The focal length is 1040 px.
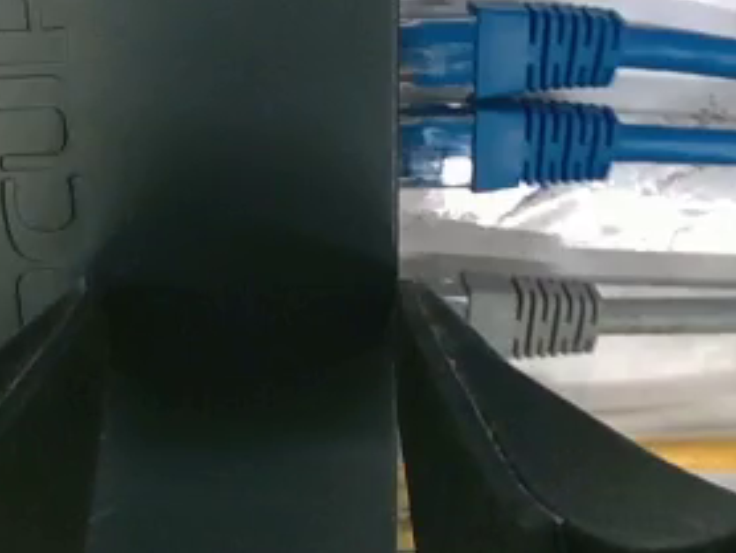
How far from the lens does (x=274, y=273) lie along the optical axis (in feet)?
0.482

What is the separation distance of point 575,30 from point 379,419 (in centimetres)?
6.5

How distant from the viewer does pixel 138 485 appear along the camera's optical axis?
159mm

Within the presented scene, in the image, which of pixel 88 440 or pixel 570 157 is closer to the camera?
pixel 88 440

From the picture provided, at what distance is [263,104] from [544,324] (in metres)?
0.066

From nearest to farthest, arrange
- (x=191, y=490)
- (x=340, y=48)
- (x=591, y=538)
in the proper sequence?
(x=591, y=538) → (x=340, y=48) → (x=191, y=490)

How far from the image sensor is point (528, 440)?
0.299 ft

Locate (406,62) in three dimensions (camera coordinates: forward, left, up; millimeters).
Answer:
(153, -6, 32)

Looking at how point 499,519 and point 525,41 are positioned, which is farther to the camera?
point 525,41

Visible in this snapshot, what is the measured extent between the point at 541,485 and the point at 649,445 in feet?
0.404

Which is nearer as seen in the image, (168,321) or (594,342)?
(168,321)

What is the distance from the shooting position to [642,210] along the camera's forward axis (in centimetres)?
17.7

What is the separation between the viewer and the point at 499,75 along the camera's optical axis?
155 millimetres

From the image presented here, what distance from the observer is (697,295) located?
185 mm

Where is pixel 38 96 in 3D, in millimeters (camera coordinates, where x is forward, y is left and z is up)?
(134, 44, 24)

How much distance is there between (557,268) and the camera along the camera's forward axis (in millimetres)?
180

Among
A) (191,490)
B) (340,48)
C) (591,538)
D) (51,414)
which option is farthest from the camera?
(191,490)

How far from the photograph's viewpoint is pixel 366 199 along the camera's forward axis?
144mm

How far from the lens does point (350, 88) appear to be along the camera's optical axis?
13.7cm

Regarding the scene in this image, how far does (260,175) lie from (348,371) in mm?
33

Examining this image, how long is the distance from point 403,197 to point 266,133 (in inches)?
1.55

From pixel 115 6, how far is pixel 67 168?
0.076ft

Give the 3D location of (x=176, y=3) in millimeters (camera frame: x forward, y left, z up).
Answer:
(131, 25, 35)
